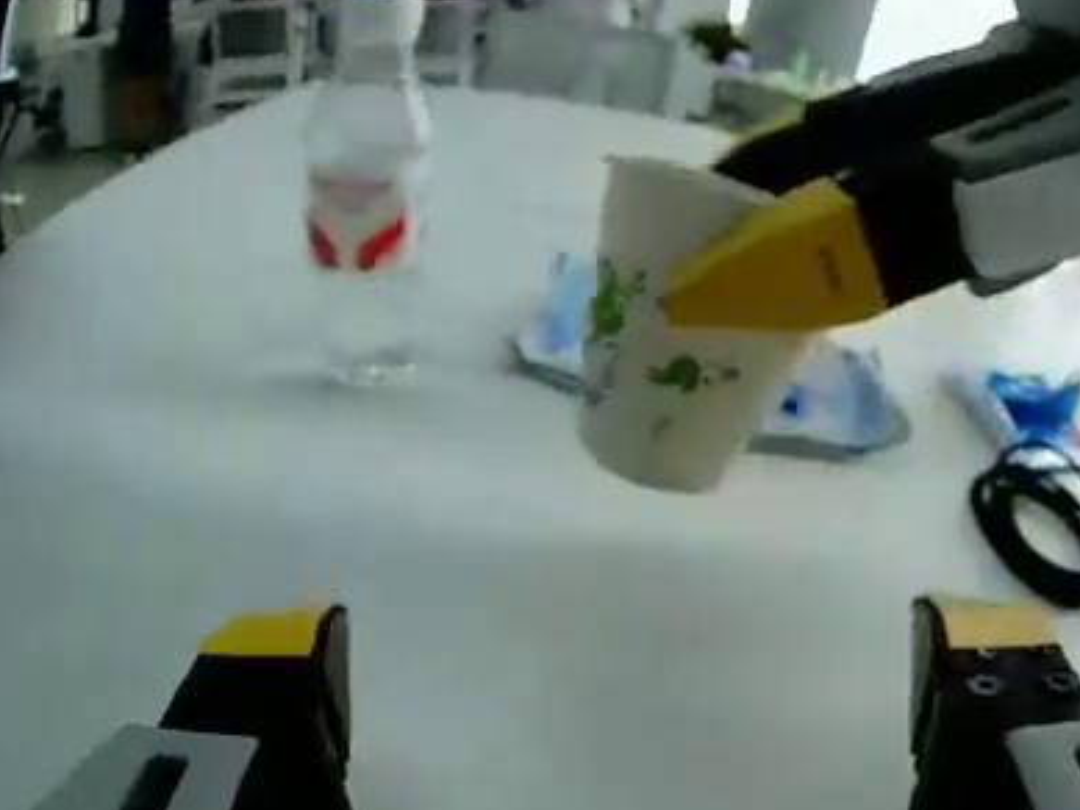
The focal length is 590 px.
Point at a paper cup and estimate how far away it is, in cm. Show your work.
Pixel: (678, 398)
Opposite edges: (590, 314), (802, 344)
Apparent size = √((802 - 590)² + (344 - 314)²) = 214 px
Actual size ≈ 5.4 cm
Distance from the camera = focal length × actual size / apparent size = 590 × 5.4 / 214 = 14.9 cm
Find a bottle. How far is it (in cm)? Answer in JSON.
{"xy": [370, 112], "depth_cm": 20.1}
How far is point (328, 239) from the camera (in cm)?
21.7
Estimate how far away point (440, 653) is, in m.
0.167
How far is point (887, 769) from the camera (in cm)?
14.9
